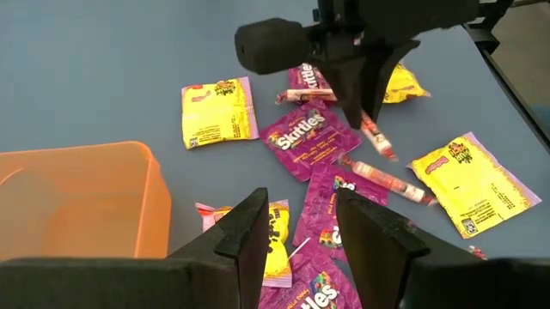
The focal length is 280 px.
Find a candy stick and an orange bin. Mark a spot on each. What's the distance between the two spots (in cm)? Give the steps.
Candy stick: pixel (363, 170), depth ~ 25.9 cm
Orange bin: pixel (87, 204), depth ~ 25.1 cm
Gap in the image plane ~ 25.5 cm
Depth gap = 25.9 - 25.1 = 0.8 cm
Straight-line distance = sqrt(gap in the image plane**2 + depth gap**2) = sqrt(25.5**2 + 0.8**2) = 25.5 cm
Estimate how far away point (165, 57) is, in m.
0.354
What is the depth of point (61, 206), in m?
0.249
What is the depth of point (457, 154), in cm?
26.3
